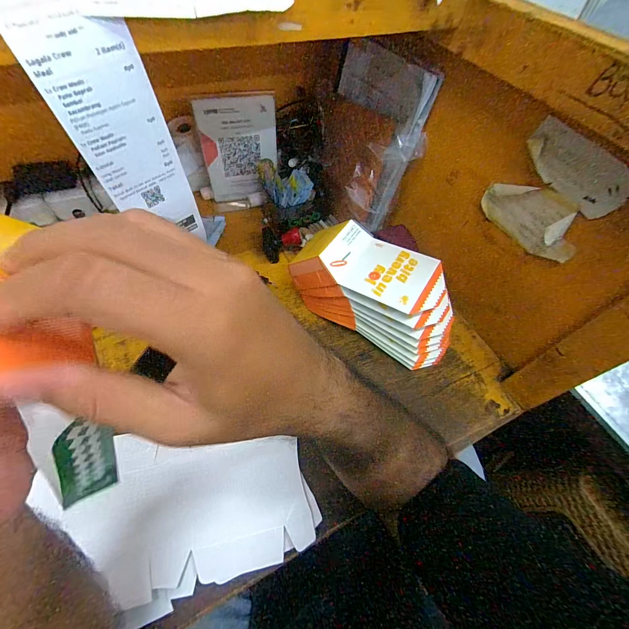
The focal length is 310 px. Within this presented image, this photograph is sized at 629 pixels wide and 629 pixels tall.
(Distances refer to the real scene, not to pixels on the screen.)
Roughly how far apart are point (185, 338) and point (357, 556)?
51.5cm

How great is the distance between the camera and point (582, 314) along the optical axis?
0.378 metres

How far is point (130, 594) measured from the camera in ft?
1.075

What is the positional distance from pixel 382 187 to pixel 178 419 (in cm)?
52.7

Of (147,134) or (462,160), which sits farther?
(462,160)

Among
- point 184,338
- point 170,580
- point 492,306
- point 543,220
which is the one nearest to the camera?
point 184,338

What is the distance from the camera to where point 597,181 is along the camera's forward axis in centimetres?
32.7

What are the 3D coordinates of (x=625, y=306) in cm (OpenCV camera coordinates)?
(31.5, -0.8, 31.8)

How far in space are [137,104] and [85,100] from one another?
1.52 inches

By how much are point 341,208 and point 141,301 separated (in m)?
0.555

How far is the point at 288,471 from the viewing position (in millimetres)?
415

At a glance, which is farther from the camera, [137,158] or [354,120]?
[354,120]

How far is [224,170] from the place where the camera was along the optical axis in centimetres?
64.2

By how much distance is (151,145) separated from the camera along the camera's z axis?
0.992 feet

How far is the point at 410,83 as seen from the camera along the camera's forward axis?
1.495 ft

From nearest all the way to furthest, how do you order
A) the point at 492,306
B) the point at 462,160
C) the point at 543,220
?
the point at 543,220
the point at 462,160
the point at 492,306

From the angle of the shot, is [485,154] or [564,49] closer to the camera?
[564,49]

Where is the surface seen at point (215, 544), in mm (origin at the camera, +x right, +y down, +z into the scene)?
(-118, 273, 372)

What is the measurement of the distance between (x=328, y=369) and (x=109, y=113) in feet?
0.925

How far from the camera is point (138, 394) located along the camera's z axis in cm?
13.3

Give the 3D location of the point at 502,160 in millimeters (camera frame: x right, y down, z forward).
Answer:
(242, -198, 403)

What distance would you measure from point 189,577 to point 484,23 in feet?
2.260

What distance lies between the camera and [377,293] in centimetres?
43.1
